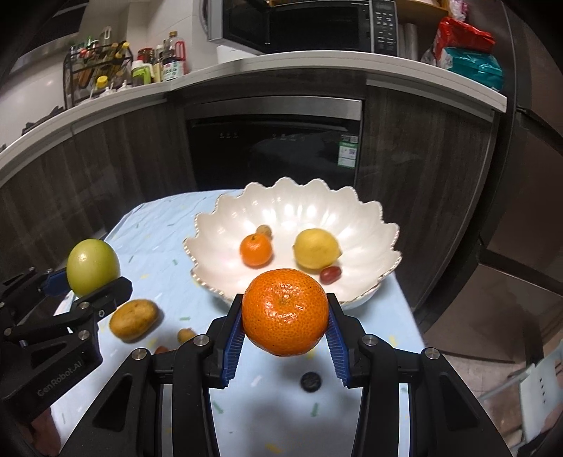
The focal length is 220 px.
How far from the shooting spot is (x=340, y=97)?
404mm

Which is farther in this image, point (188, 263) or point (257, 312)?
point (188, 263)

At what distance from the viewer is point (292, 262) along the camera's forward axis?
0.311 meters

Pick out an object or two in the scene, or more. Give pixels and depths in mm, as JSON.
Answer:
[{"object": "yellowish-brown fruit", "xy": [134, 319], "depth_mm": 204}, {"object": "white scalloped bowl", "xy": [373, 225], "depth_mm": 307}]

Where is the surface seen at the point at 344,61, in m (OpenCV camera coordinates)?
(0.123, -0.373, 0.318)

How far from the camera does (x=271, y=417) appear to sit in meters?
0.154

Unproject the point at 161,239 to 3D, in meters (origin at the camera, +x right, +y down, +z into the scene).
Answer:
(-0.234, -0.005, 0.365)

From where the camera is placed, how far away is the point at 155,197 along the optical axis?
0.667m

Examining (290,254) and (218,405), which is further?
(290,254)

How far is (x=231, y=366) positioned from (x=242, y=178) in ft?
2.185

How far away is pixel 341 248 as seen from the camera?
0.328 m

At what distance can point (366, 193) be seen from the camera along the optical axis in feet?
1.709

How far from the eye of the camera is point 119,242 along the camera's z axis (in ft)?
1.161

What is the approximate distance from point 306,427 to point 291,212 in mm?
328

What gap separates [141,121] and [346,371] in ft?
2.560

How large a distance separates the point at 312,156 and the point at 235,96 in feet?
0.941

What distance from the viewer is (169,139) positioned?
63.4 cm

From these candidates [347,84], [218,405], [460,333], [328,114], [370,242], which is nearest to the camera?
[218,405]
